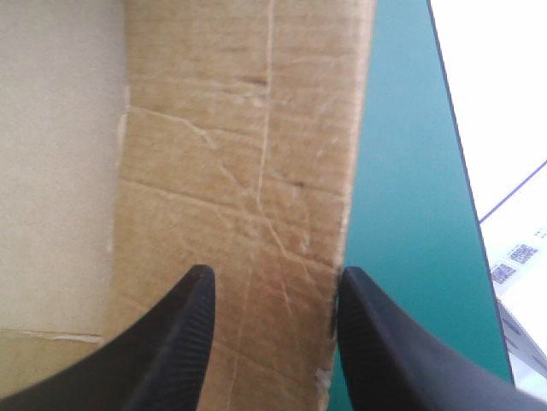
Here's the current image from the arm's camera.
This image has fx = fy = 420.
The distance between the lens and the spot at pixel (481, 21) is 24 centimeters.
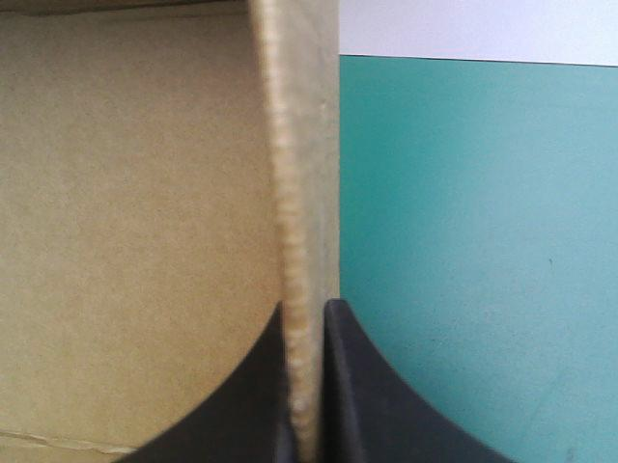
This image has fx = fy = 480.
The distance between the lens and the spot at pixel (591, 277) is 38 centimeters.
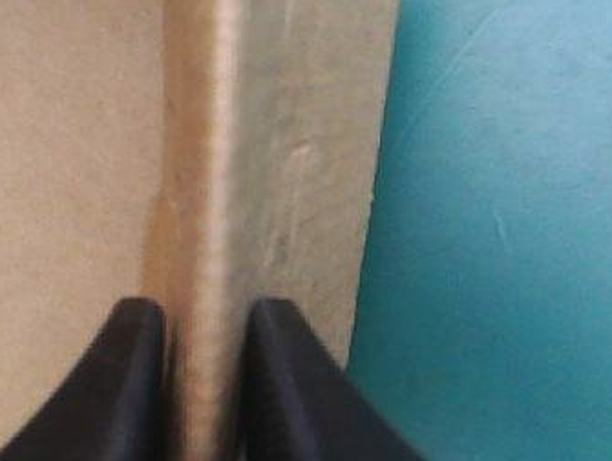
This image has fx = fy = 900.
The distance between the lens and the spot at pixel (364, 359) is 21 centimeters.
